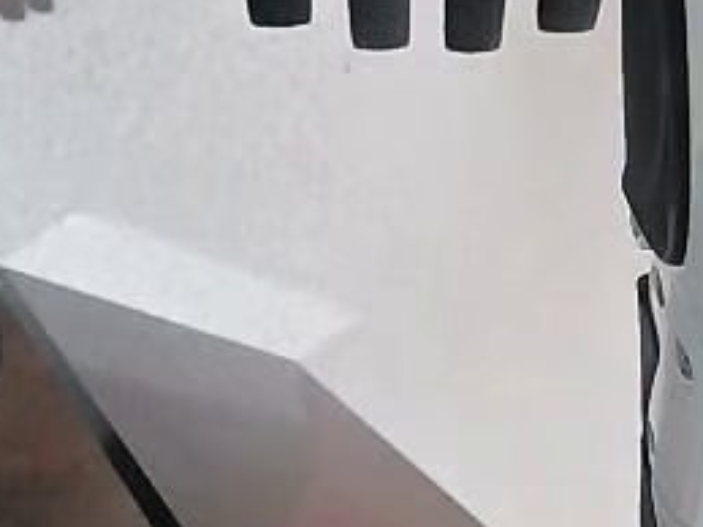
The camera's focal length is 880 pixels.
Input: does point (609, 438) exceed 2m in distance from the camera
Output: no
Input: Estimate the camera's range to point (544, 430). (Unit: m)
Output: 0.998
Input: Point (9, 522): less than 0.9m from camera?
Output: yes
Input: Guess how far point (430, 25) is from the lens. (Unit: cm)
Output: 80.3
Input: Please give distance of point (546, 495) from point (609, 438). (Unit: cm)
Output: 11.5
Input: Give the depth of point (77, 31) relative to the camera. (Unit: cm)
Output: 62.0
